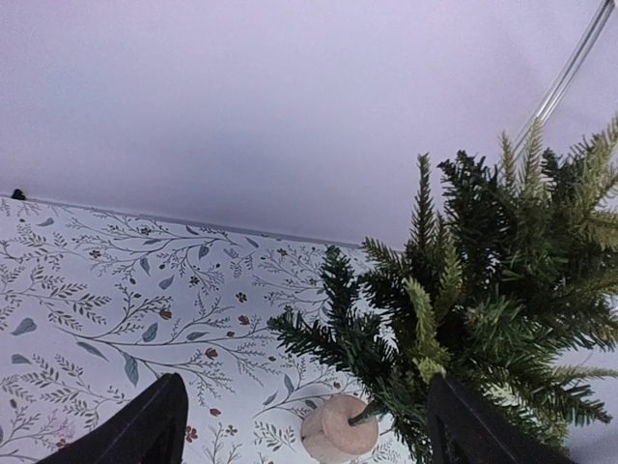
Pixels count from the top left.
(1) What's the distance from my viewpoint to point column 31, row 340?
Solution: 24.7 centimeters or so.
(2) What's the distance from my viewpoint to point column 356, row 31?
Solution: 41.9 centimeters or so.
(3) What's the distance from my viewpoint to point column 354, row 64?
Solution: 45.8 centimeters or so.
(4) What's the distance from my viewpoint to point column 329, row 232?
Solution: 69.9 centimeters or so.
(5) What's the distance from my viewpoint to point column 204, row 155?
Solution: 47.3 centimeters or so.
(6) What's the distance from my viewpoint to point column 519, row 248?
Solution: 15.3 centimeters or so.
